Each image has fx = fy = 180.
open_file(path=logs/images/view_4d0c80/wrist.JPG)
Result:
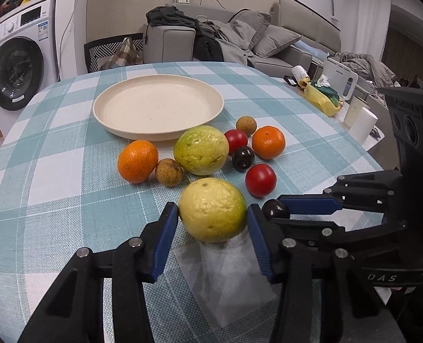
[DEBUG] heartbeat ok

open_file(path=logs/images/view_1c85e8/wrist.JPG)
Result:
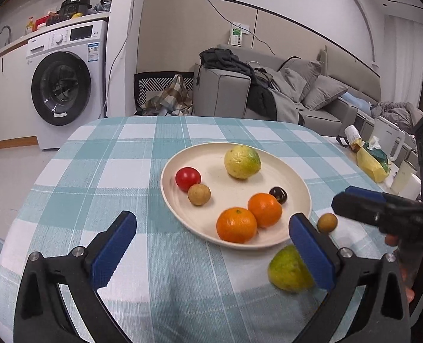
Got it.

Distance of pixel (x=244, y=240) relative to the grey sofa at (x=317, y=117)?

1.348m

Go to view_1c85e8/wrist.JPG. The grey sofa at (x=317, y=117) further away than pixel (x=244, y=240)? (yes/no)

yes

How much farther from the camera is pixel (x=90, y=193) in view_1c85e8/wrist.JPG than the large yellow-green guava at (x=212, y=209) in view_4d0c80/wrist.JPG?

0.096m

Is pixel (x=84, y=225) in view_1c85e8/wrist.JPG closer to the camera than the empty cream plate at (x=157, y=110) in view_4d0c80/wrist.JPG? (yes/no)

yes

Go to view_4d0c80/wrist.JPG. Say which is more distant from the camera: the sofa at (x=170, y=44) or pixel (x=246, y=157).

the sofa at (x=170, y=44)

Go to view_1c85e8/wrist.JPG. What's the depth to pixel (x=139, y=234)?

0.177m

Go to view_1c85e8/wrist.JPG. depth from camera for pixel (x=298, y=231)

0.096m

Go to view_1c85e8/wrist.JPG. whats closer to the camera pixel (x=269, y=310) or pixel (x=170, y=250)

pixel (x=269, y=310)

